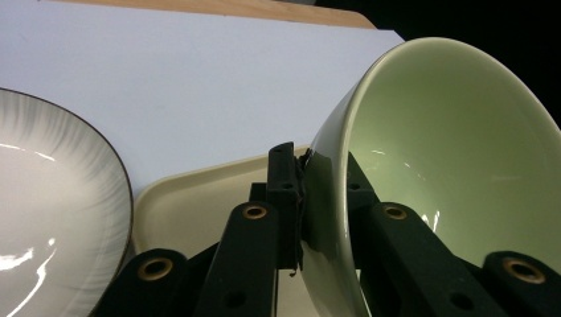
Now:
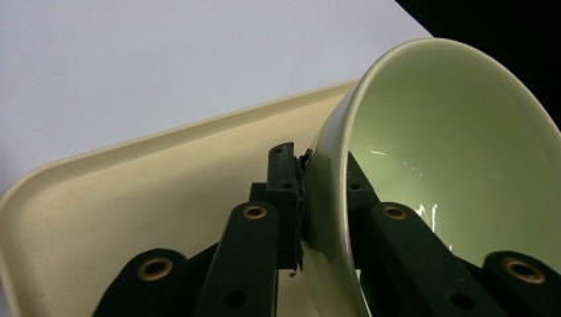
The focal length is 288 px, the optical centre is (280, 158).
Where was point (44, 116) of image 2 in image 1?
[152, 140]
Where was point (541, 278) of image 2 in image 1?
on the gripper
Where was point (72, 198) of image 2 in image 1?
[175, 206]
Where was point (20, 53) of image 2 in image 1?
[134, 89]
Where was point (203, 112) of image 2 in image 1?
[266, 146]
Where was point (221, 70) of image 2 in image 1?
[279, 111]
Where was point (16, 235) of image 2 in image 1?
[141, 230]
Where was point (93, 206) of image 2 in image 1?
[189, 214]
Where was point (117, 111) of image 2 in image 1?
[202, 139]
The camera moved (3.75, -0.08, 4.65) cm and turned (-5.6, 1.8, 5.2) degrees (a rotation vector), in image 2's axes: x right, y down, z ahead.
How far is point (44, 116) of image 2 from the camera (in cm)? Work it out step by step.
In image 1: (152, 140)
Lens distortion: small
Corrected for the turn = (152, 140) rotated by (5.6, -1.8, -5.2) degrees = (137, 123)
Parallax in x = 137 − 44 = 93 px
Pixels from centre = 137 − 280 = -143 px
Depth = (focal length × move right − pixels from centre × move ahead) ÷ parallax = (288 × 3.75 − (-143) × 4.65) ÷ 93 = (1080 − (-664.95)) ÷ 93 = 1744.95 ÷ 93 = 18.8 cm
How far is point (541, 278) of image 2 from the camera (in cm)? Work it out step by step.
In image 1: it moves with the camera, so can't triangulate
Depth by eye ≈ 5.6 cm
